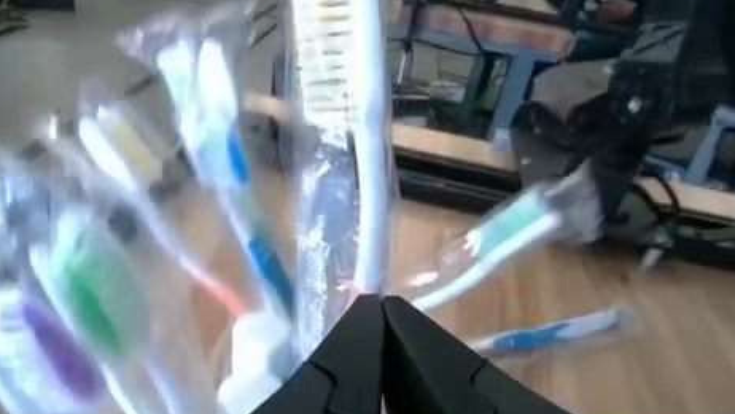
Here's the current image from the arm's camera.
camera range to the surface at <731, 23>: 39.1 cm
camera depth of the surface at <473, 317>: 37.2 cm
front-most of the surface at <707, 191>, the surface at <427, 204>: the surface at <427, 204>
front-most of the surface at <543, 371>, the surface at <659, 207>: the surface at <543, 371>
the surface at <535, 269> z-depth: 43.8 cm
